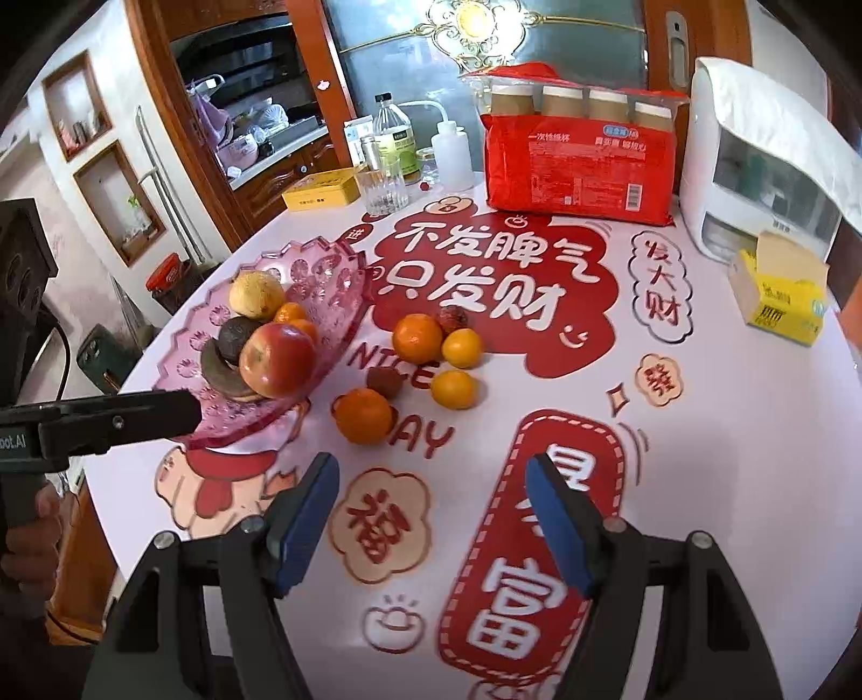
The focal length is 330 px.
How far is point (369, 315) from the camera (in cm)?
36.5
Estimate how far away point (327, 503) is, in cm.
10.1
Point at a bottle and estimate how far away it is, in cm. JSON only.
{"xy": [393, 130], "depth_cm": 49.1}
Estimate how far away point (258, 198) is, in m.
1.222
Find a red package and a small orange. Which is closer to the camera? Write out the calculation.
Red package: at (576, 166), depth ≈ 35.4 cm
Small orange: at (417, 336), depth ≈ 28.7 cm
Depths: 28.7 < 35.4
Answer: small orange
